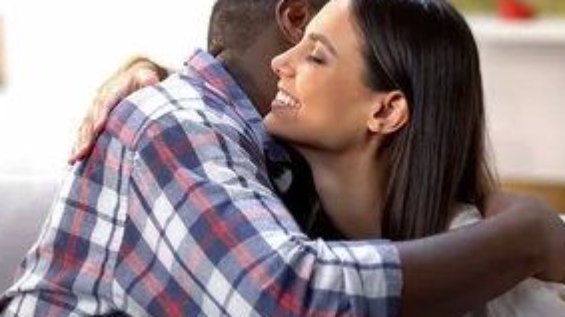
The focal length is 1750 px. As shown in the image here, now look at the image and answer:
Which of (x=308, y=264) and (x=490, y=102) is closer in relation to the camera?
(x=308, y=264)

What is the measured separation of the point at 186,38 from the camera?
199 inches

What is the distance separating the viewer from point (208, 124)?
1741mm

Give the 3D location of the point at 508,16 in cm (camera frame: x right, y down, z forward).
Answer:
(60, -37, 460)

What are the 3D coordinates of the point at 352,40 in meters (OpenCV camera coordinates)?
(0.07, -0.12, 1.83)

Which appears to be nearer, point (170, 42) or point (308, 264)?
point (308, 264)

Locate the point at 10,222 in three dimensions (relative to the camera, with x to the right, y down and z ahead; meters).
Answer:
(-0.35, 0.08, 2.32)

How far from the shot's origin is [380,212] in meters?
1.85

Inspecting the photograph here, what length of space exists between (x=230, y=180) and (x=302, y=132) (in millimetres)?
183

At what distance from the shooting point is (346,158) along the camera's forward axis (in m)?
1.86

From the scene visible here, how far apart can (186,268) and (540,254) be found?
346mm

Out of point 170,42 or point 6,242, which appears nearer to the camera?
point 6,242

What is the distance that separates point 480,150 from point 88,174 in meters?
0.41

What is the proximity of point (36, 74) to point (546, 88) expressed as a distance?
149 centimetres

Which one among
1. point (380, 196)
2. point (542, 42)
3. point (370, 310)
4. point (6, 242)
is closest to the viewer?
point (370, 310)

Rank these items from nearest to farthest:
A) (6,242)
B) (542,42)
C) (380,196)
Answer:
(380,196)
(6,242)
(542,42)

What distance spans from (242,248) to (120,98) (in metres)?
0.33

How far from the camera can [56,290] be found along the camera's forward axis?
1836 mm

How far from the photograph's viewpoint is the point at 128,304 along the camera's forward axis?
1738 mm

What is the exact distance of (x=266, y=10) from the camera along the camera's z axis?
2.10 m

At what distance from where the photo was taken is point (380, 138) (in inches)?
72.5

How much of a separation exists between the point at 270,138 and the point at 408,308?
0.37 meters

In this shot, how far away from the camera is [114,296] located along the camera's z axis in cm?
175
